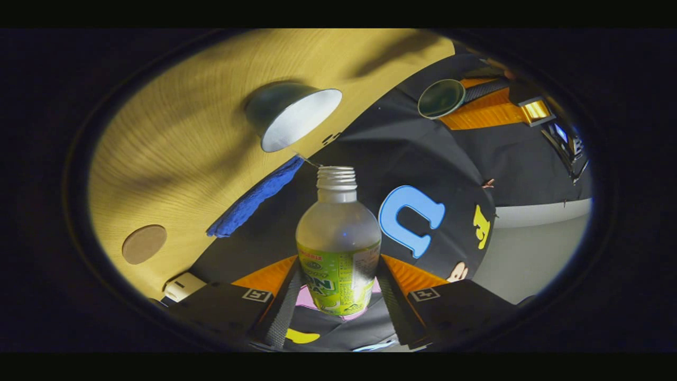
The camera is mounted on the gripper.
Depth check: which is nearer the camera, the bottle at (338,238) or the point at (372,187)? the bottle at (338,238)
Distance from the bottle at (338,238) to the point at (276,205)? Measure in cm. 45.8cm
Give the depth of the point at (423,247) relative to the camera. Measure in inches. 23.1in
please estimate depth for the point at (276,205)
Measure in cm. 50.8cm
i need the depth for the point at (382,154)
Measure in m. 0.653m
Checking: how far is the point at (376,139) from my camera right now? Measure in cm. 64.0cm
